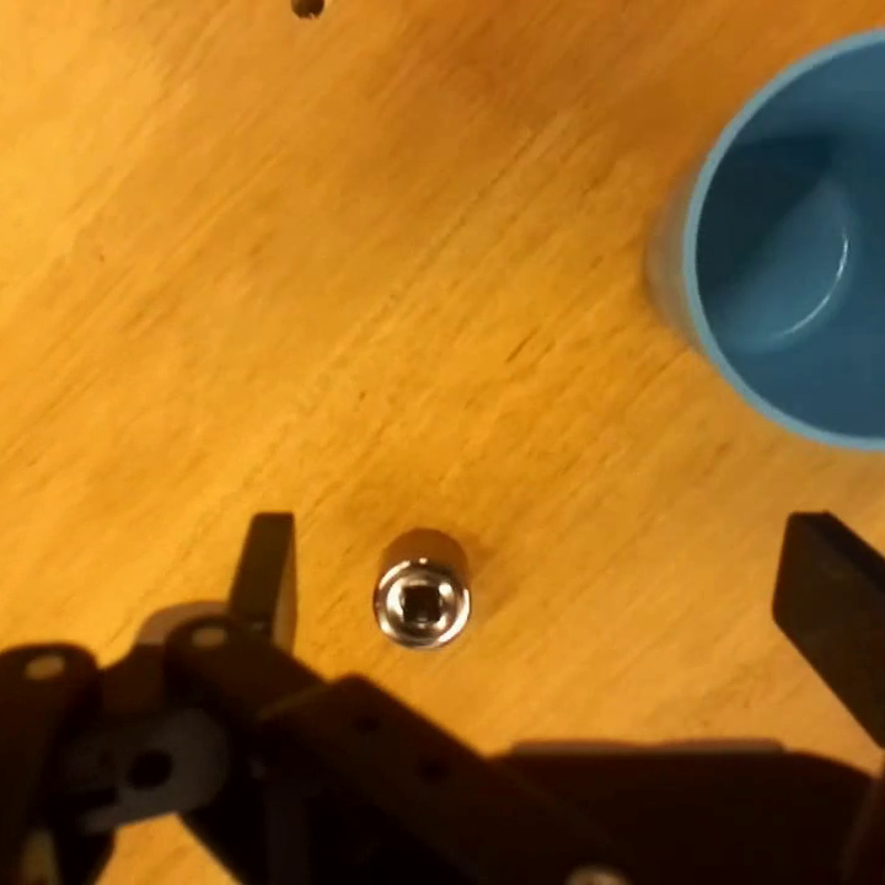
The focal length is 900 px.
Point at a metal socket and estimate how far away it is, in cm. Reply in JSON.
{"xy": [424, 604], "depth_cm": 24.5}
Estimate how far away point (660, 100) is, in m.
0.24
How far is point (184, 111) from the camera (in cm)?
25.2
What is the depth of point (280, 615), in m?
0.13
